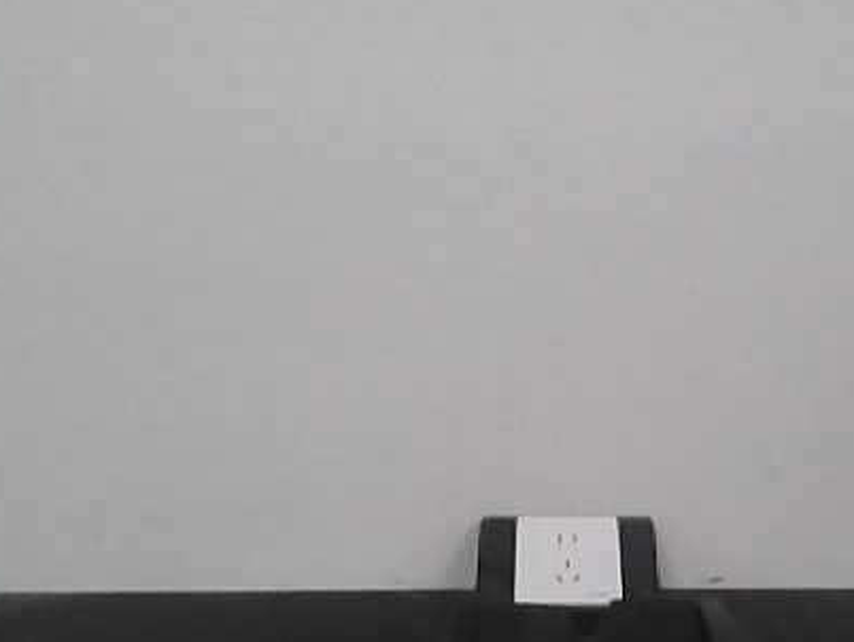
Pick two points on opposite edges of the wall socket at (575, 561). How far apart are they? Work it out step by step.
Physical span ≈ 8.2 cm
Edge pixels: (517, 561), (619, 561)
Apparent span = 619 - 517 = 102 px
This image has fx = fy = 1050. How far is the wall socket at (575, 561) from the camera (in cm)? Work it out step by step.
Distance = focal length × physical span / apparent span = 1050 × 8.2 / 102 = 84.4 cm
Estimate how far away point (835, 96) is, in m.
0.812
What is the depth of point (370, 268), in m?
0.837
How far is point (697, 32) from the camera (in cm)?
80.0
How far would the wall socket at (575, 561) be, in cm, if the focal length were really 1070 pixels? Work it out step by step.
Distance = focal length × physical span / apparent span = 1070 × 8.2 / 102 = 86.0 cm
